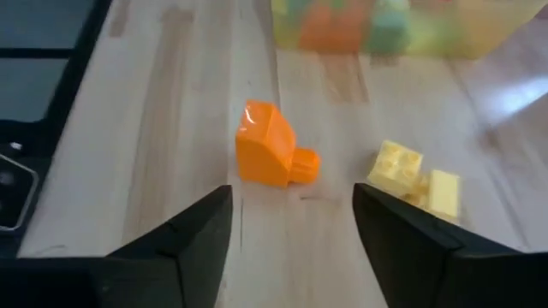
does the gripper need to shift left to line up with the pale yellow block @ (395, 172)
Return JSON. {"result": false}
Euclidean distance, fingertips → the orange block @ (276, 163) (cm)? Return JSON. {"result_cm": 7.9}
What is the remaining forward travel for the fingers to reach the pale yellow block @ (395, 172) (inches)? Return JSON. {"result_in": 3.7}
